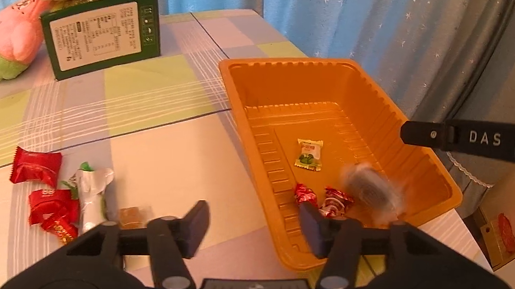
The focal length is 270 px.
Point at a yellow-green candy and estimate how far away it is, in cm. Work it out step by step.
Pixel: (309, 156)
Endpoints: (299, 154), (321, 156)
Size in pixels = sqrt((321 - 299)**2 + (156 - 154)**2) = 22 px
Actual size ~ 2.6 cm
Distance = focal length * actual size / size in pixels = 270 * 2.6 / 22 = 31.9 cm
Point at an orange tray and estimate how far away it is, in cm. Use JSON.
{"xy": [339, 100], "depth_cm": 40.7}
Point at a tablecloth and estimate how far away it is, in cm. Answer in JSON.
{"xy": [125, 114], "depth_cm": 33.7}
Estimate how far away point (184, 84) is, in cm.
39.7
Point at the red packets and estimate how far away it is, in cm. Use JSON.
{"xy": [46, 194], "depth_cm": 21.1}
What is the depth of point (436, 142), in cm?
16.0
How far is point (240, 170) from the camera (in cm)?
30.2
